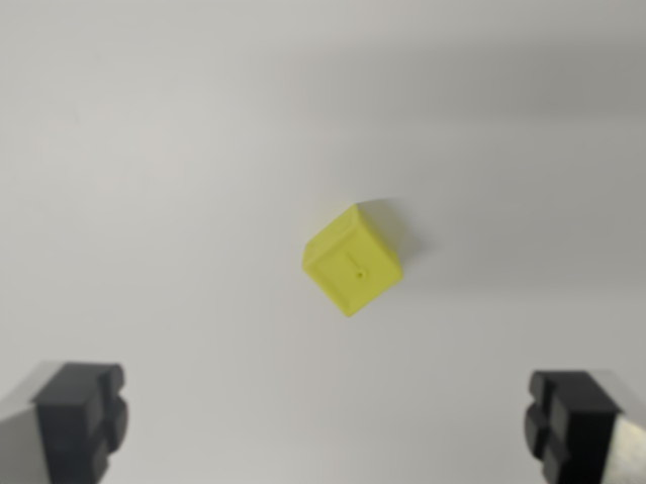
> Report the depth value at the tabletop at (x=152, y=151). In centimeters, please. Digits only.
39.3
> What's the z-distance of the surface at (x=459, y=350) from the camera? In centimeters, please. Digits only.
43.9
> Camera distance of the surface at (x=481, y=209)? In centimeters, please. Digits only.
40.4
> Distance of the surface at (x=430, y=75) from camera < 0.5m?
Yes.
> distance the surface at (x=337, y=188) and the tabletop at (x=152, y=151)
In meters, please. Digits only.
0.143
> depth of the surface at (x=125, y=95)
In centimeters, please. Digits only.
38.1
